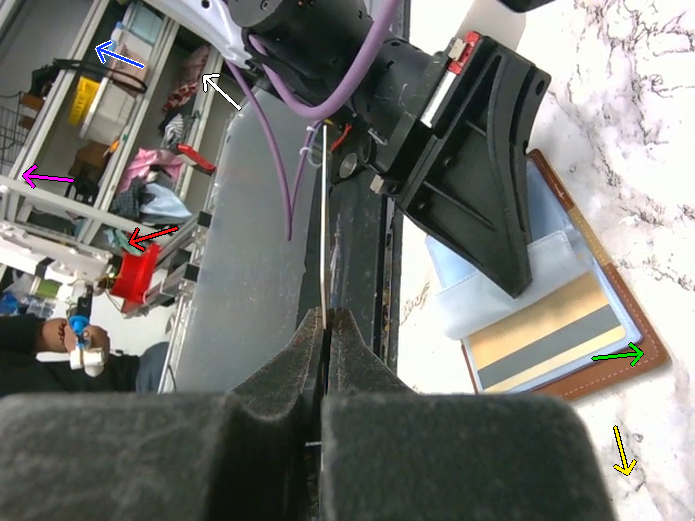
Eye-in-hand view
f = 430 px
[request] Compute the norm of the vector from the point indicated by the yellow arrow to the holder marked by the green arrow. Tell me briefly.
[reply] ~0.06 m
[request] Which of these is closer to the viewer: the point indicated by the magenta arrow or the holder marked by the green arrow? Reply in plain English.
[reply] The holder marked by the green arrow, by the look of it.
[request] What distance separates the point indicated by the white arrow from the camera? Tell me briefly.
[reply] Maybe 2.63 m.
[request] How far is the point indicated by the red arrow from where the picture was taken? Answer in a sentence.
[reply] I'd estimate 2.07 m.
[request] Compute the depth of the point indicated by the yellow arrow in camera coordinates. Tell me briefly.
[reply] Approximately 0.20 m.
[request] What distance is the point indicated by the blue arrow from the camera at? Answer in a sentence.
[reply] It's roughly 2.16 m from the lens.
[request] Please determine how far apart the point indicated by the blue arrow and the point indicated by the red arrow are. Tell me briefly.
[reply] Around 1.04 m, point to point.
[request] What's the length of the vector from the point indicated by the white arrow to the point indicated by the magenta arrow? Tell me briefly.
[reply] Somewhere around 1.28 m.
